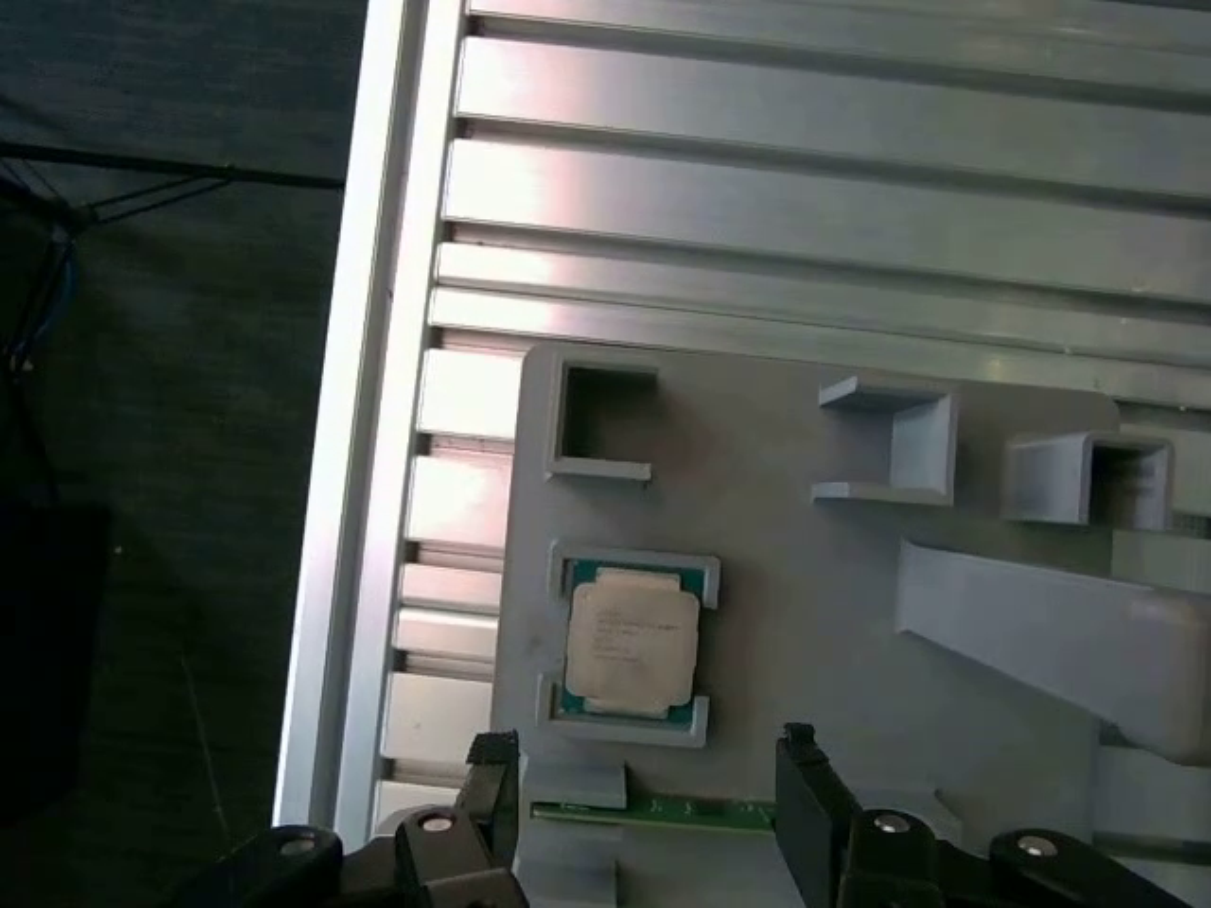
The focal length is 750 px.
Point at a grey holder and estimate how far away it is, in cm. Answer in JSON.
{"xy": [1083, 477], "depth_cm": 23.0}
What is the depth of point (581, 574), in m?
0.258
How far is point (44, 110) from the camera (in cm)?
116.8
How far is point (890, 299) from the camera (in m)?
0.279
